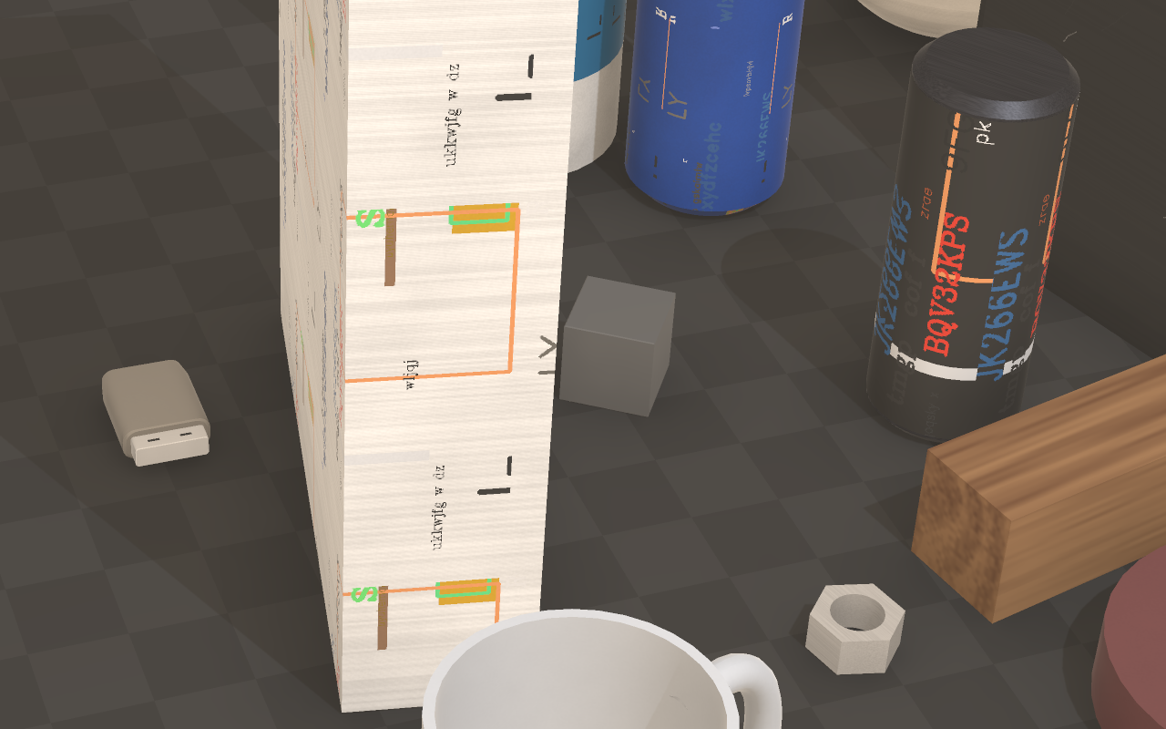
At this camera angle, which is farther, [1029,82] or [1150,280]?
[1150,280]

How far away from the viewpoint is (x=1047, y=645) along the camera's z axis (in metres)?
0.898

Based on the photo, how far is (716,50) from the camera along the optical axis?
3.377 feet

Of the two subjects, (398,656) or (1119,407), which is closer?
(398,656)

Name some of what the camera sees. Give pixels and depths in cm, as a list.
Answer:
- plug (156, 413): 94.7 cm
- can (970, 230): 92.1 cm

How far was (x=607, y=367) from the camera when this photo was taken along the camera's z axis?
0.971m

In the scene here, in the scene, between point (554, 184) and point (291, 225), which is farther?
point (291, 225)

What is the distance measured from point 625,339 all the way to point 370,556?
0.560 ft

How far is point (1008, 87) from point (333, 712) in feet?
0.925

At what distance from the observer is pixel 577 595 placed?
2.968 feet

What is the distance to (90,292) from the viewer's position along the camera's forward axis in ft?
3.340

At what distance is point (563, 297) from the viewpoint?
103.2cm

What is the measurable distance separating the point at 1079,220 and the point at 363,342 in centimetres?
34.6

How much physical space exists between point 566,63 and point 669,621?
227mm

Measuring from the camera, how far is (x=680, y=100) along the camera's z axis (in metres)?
1.045

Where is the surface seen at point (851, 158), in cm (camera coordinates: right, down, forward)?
(10.3, -7.9, 111.6)

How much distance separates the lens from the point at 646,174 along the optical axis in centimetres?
107.3

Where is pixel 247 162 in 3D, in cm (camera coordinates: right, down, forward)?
(-12.5, -7.5, 108.9)
